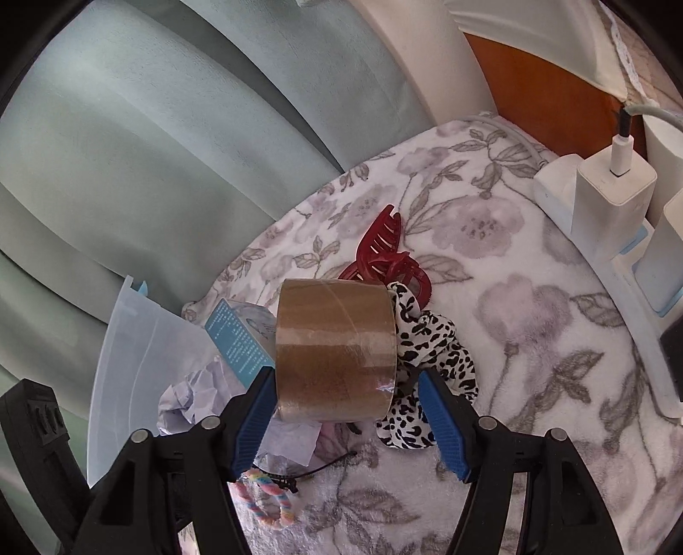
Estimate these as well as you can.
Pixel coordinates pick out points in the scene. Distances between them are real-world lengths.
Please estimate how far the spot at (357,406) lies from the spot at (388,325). Measured in 3D, the distance from the spot at (357,406) to the spot at (388,325) is 0.040 m.
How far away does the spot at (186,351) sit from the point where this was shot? Seen from the camera, the spot at (186,351) lies at a depth of 0.279 m.
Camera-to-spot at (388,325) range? The spot at (388,325) appears at a camera distance of 0.116 m.
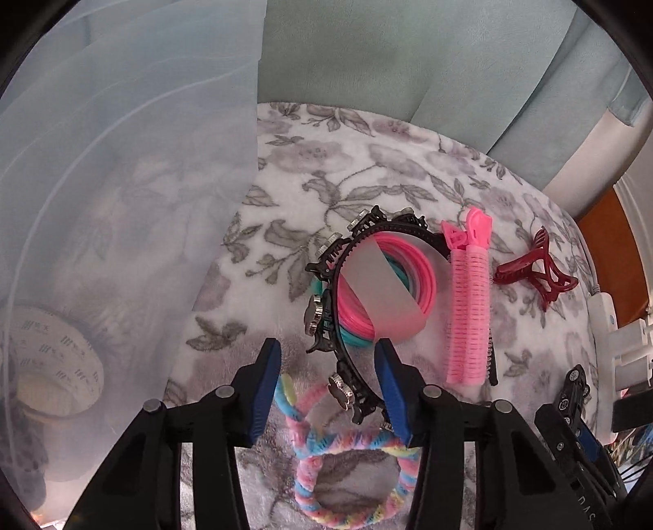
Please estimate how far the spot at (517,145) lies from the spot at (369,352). Measured in 3D, the distance from the spot at (517,145) to the spot at (369,352) is 0.305 m.
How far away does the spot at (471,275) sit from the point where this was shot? Seen from the camera, the spot at (471,275) lies at a depth of 0.123 m.
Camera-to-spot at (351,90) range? The spot at (351,90) appears at a camera distance of 0.217 m.
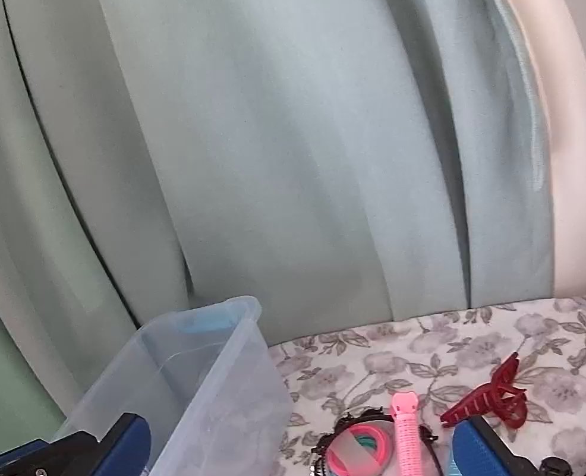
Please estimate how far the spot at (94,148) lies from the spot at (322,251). Measured in 3D, the distance from the spot at (94,148) to the spot at (322,251) is 0.338 m.
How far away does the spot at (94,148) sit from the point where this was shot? Seen from the camera, the spot at (94,148) lies at a depth of 0.433 m.
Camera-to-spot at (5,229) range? The spot at (5,229) appears at a camera distance of 0.360 m.
